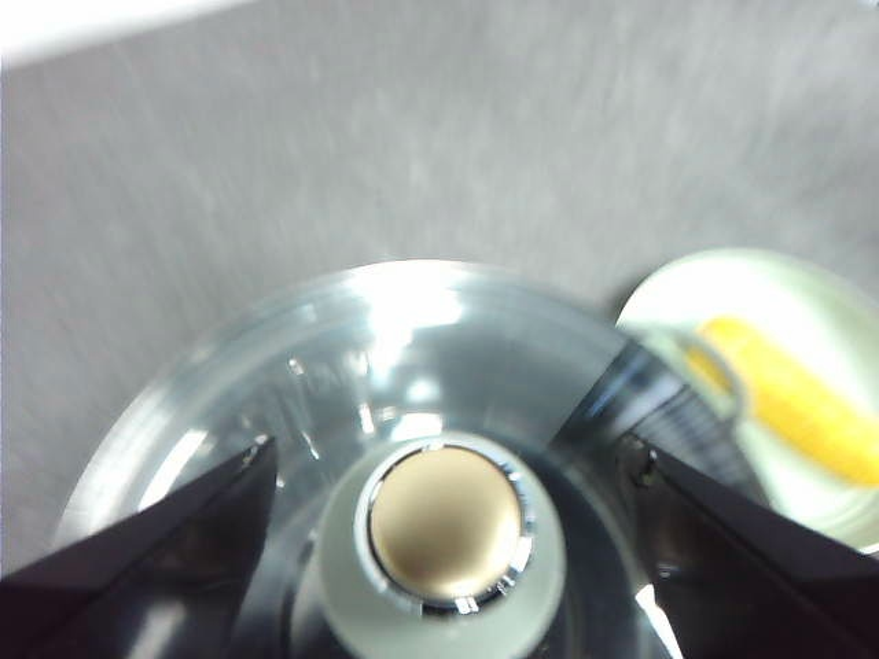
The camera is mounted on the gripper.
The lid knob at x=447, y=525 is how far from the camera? Estimated at 15.7 centimetres.
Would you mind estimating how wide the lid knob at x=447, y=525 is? 3.8 centimetres, roughly.
